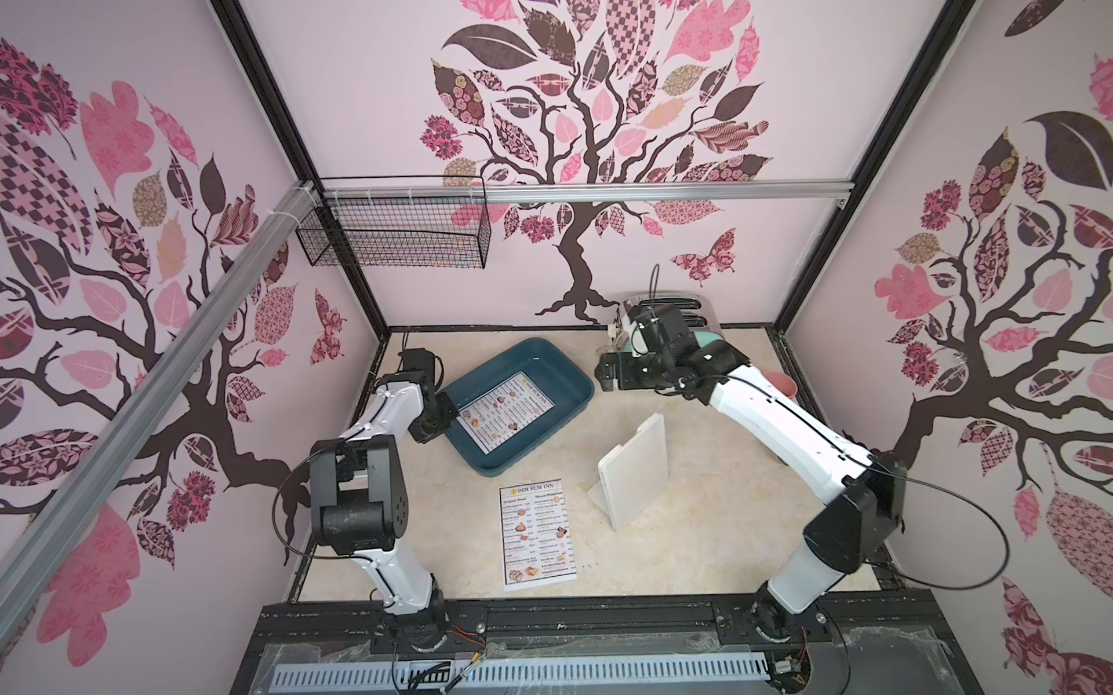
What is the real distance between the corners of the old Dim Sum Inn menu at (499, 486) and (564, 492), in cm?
14.3
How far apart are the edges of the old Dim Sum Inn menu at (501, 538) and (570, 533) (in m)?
0.141
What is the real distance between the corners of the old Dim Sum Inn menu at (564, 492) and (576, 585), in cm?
18.1
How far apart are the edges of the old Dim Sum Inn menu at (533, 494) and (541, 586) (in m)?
0.179
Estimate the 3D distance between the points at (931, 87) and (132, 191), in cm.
129.5
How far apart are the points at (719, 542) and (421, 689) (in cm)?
60.0
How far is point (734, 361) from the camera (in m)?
0.563
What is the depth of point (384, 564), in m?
0.539
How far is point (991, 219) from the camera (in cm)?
66.5
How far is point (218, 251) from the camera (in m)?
0.682
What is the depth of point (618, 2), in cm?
70.9
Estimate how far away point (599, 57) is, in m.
0.767
